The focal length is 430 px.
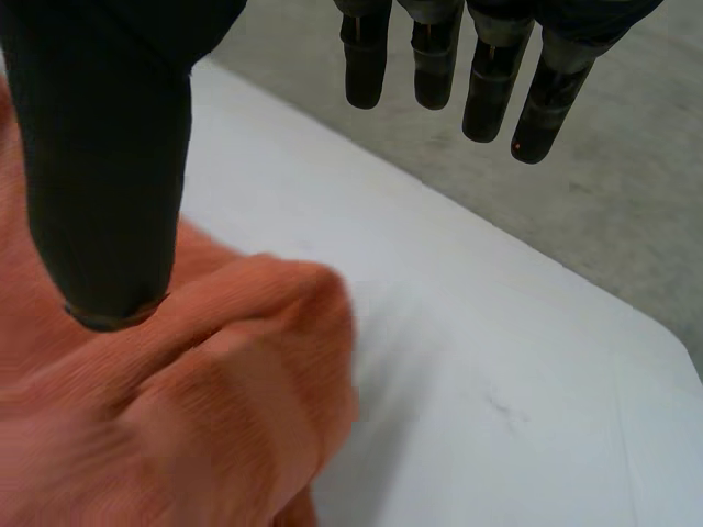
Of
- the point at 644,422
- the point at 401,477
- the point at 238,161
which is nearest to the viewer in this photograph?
the point at 401,477

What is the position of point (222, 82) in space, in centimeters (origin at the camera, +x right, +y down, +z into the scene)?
(-20.5, -29.0, 70.5)

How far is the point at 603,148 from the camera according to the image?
57.7cm

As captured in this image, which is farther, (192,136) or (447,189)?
(447,189)

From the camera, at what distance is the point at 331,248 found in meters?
0.426

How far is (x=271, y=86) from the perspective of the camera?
2.469ft

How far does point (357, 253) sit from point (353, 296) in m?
0.073

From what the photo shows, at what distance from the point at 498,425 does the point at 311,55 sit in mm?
619

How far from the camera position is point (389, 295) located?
0.400m

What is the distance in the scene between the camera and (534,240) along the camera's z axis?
2.166 ft

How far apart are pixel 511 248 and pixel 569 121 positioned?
0.188 m

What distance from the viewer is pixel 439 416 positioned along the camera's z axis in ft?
1.007

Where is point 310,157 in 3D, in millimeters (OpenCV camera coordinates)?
(-51, -140, 591)

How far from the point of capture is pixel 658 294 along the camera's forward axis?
2.011 feet

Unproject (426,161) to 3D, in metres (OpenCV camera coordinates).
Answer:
(0.125, -0.155, 0.686)

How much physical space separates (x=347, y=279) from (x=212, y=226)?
12.8 centimetres

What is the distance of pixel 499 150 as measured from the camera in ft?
2.081

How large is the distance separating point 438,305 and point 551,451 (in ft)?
0.509

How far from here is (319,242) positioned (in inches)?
16.79

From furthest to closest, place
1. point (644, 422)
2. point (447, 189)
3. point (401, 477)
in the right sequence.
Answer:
point (447, 189)
point (644, 422)
point (401, 477)

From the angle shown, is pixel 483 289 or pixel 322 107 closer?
pixel 483 289

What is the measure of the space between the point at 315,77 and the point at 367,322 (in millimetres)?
504

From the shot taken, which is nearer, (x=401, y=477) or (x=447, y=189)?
(x=401, y=477)
